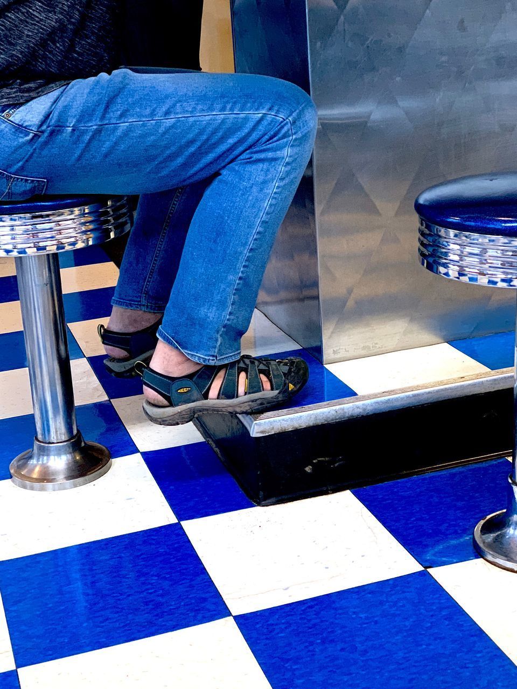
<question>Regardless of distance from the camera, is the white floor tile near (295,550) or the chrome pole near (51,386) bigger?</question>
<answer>That would be the chrome pole.</answer>
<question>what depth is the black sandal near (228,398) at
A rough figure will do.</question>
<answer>Looks like 2.2 m.</answer>
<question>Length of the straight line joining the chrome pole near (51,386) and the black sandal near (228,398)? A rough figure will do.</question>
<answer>0.3 m</answer>
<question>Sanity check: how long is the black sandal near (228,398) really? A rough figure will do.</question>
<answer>Probably 0.3 m.</answer>
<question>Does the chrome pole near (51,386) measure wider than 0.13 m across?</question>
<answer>no</answer>
